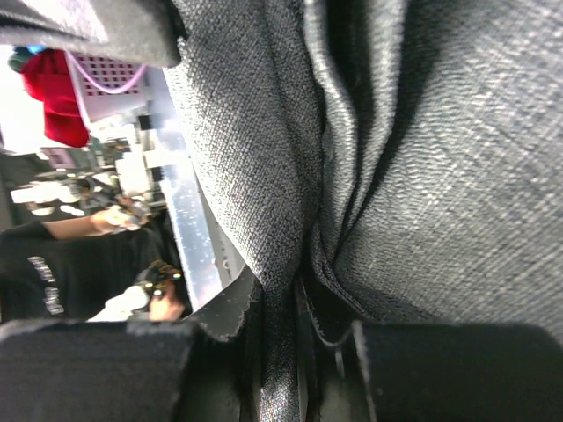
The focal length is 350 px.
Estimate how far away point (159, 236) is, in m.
1.012
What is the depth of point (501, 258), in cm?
7.0
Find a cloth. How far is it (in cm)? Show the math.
Position in the image: (47, 83)
Edges: (39, 53), (66, 144)
Size in pixels = √((66 − 39)² + (144 − 53)²) = 95 px
True size ≈ 13.6 cm
Depth = focal length × true size ÷ size in pixels = 350 × 13.6 ÷ 95 = 50.1 cm
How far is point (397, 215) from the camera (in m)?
0.091
